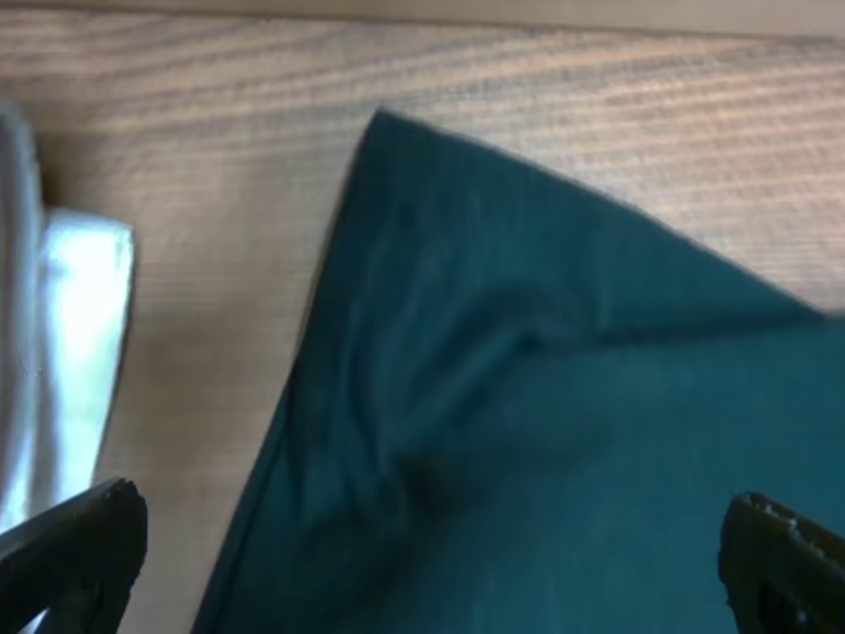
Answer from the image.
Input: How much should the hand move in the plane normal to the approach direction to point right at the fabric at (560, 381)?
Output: Go 4.6 centimetres to the right and 5.2 centimetres down.
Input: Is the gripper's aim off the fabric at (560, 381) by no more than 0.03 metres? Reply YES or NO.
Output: NO.
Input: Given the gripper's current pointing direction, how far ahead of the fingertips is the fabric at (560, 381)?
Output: The fabric at (560, 381) is 11.5 centimetres ahead.
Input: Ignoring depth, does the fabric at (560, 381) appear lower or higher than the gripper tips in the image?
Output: The fabric at (560, 381) is higher in the image.
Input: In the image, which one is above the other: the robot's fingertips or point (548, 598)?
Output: In the image, the robot's fingertips are above point (548, 598).
